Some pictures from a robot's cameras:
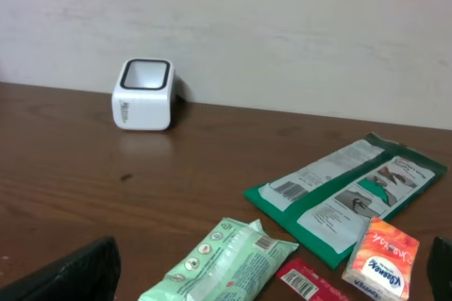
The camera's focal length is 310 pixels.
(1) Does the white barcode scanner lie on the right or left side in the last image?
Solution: left
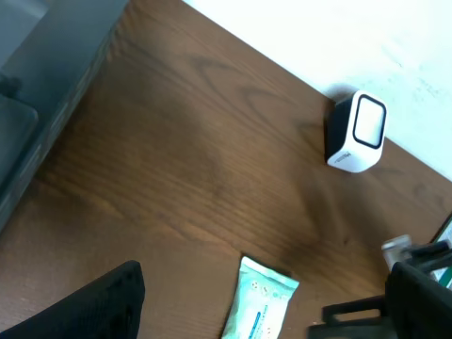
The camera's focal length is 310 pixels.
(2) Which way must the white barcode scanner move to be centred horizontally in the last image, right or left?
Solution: left
